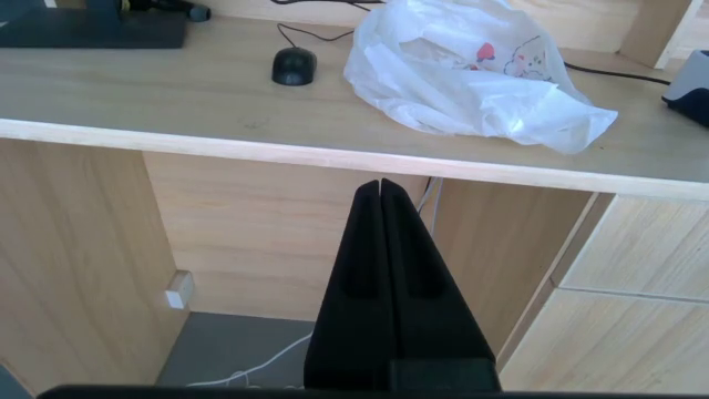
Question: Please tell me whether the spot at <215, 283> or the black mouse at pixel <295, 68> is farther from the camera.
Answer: The spot at <215, 283>, by depth.

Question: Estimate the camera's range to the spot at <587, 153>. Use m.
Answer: I'd say 0.337 m.

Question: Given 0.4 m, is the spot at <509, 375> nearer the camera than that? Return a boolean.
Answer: false

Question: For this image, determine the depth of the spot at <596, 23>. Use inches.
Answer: 26.3 in from the camera.

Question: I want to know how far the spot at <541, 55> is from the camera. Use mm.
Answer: 442 mm or so.

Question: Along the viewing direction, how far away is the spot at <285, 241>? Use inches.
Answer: Depth: 40.0 in.

